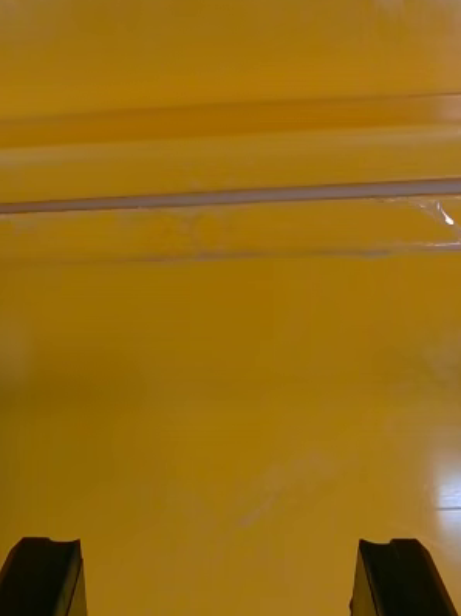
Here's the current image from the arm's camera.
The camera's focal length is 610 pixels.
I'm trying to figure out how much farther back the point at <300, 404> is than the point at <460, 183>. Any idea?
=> about 9.8 centimetres
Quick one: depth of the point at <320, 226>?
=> about 16.7 centimetres
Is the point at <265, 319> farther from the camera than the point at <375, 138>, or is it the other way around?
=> the point at <265, 319>
